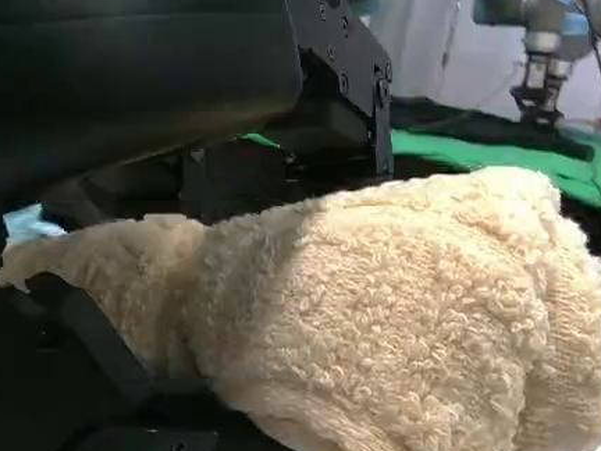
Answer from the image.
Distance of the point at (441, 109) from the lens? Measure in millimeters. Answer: The estimated depth of the point at (441, 109) from the camera is 1188mm.
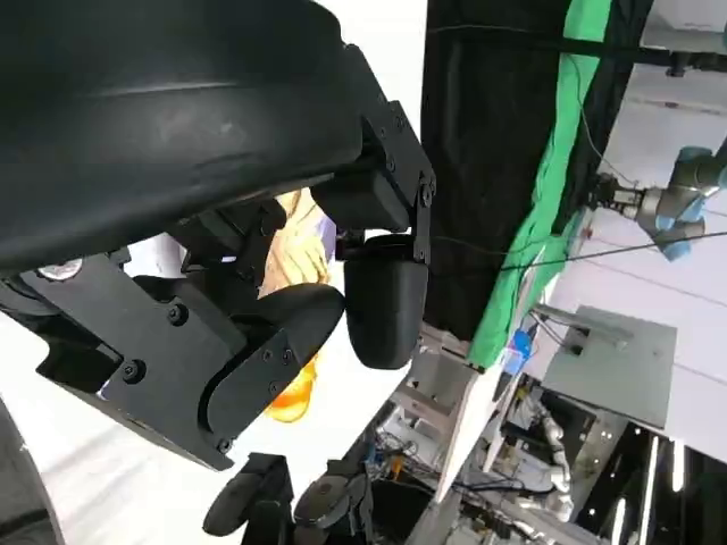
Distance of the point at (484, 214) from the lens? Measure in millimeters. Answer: The estimated depth of the point at (484, 214) from the camera is 969mm.
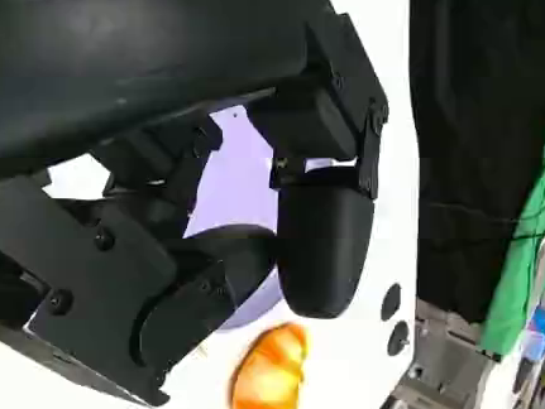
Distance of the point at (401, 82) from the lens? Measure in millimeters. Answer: The estimated depth of the point at (401, 82) from the camera is 571mm.
